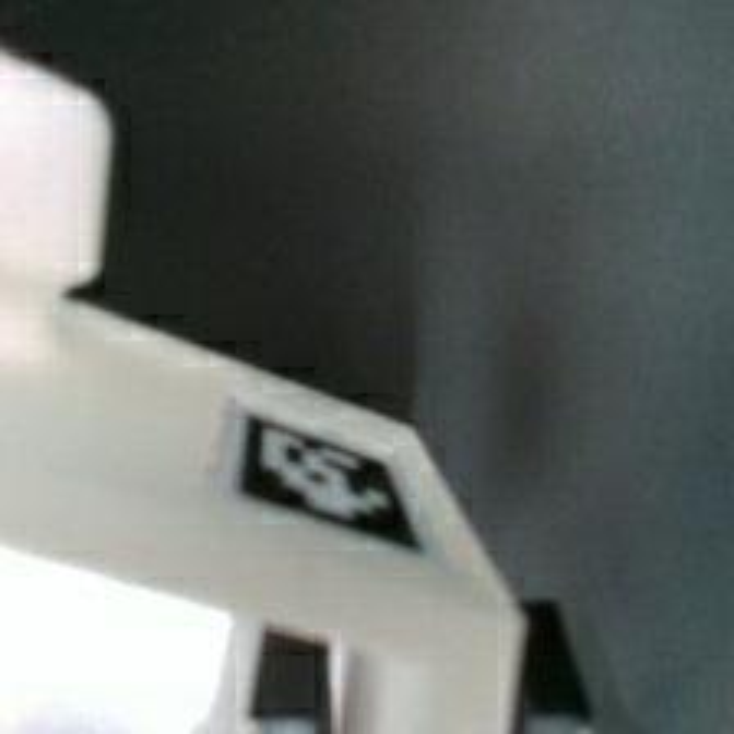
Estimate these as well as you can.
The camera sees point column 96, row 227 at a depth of 8.1cm.
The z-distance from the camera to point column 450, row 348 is 9.2cm.
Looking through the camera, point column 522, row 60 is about 8.9cm away.
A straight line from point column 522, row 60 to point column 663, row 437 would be 4.9cm long.
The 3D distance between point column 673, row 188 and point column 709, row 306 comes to 1.5cm.
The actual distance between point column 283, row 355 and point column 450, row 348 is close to 2.9cm.
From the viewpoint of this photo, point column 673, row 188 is 9.6cm away.
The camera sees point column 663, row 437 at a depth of 10.0cm.
